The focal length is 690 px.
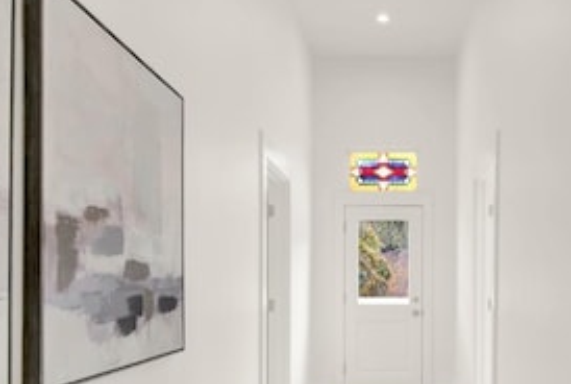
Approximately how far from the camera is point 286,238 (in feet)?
17.4

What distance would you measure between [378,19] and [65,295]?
4.66 meters

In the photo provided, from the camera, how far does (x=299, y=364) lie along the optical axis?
5.65 metres

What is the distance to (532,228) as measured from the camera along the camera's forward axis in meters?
3.03

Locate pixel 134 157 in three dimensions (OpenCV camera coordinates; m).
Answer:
(-0.43, -0.09, 2.15)

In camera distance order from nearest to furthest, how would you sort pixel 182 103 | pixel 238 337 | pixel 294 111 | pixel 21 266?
1. pixel 21 266
2. pixel 182 103
3. pixel 238 337
4. pixel 294 111

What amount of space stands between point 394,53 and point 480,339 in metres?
2.97

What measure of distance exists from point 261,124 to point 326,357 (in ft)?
10.0

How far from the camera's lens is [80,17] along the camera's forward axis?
1.82 m

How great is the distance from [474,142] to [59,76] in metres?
3.99

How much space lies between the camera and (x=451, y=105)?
6.63 meters

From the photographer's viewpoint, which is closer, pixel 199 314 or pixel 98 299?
pixel 98 299

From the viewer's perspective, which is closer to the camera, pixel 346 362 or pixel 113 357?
pixel 113 357

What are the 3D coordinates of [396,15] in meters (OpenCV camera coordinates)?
(0.92, -1.41, 5.74)

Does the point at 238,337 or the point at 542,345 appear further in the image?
the point at 238,337

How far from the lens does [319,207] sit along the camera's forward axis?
6.67 meters

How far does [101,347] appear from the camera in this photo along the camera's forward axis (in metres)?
1.84

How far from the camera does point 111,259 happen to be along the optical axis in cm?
193

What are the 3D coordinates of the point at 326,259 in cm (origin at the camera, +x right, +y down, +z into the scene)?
(40, 65, 661)

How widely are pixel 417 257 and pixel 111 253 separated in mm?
4924

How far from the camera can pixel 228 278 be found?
329 centimetres

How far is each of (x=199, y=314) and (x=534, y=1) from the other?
6.64 feet

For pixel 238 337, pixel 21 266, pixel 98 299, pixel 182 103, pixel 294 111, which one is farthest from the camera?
pixel 294 111
